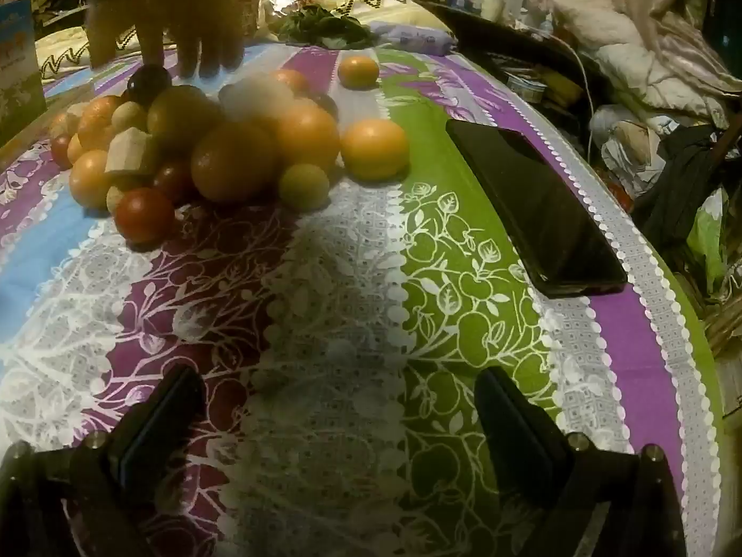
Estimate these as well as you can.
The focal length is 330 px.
object width the yellow-green round fruit near (305, 184): 2.4 centimeters.
depth at the black phone near (568, 259): 13.6 centimeters.
the yellow-green round fruit near (305, 184) depth (from camera): 14.9 centimeters.
